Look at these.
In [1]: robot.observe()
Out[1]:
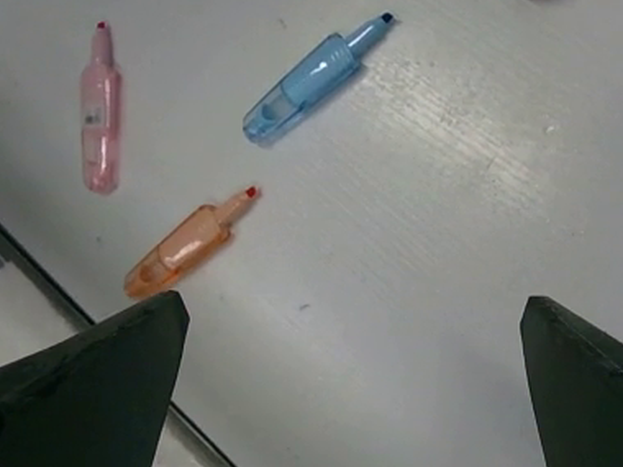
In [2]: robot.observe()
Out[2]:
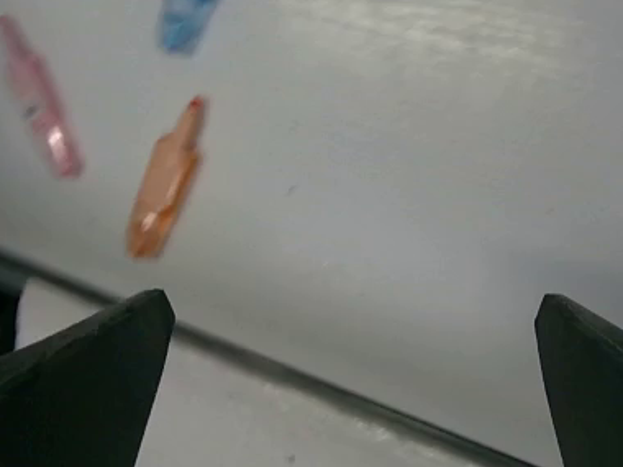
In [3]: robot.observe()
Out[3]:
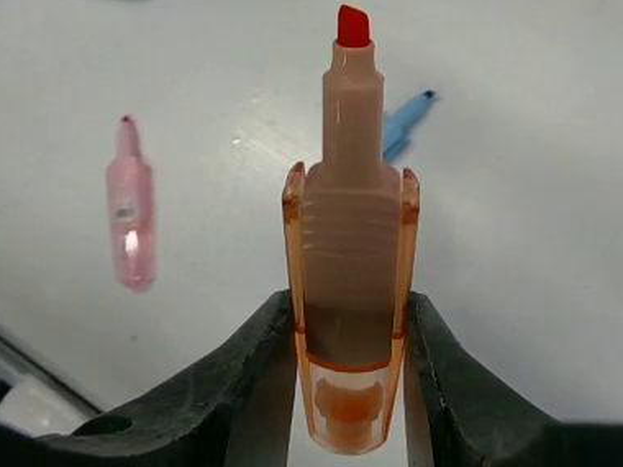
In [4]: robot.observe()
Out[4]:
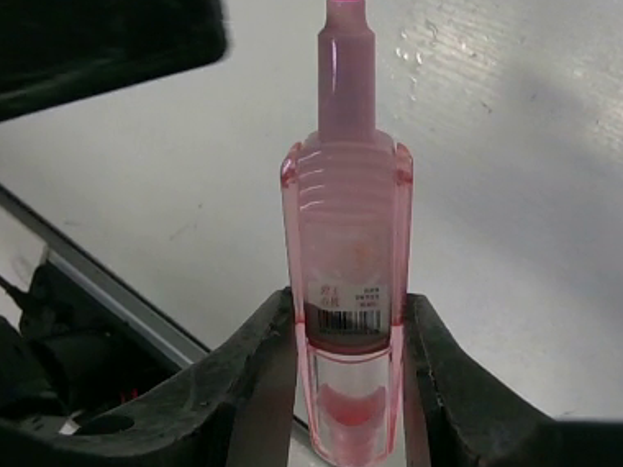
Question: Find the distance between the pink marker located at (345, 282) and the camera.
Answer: Depth: 0.134 metres.

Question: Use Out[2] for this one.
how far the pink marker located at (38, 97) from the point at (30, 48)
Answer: They're about 0.036 metres apart.

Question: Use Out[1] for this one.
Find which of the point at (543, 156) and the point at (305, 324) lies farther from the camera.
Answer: The point at (305, 324), it's more distant.

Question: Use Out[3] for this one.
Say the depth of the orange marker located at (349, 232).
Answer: Its depth is about 0.124 metres.

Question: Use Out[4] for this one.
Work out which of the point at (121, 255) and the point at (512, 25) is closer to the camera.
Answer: It looks like the point at (512, 25) is nearer.

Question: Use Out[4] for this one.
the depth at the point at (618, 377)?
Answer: Close to 0.332 metres.

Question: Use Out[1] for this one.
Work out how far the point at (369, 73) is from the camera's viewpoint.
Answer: Somewhere near 0.382 metres.

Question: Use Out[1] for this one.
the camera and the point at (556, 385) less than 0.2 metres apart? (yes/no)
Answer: yes

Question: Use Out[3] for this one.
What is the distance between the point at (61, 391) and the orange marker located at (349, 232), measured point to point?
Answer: That's roughly 0.372 metres.

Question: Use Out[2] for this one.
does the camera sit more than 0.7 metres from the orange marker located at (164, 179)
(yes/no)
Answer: no

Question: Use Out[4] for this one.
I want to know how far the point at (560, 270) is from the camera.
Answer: The depth is 0.343 metres.

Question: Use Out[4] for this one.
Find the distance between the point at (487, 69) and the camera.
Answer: The depth is 0.356 metres.

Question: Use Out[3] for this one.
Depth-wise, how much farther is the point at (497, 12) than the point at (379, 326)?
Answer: Close to 0.263 metres.

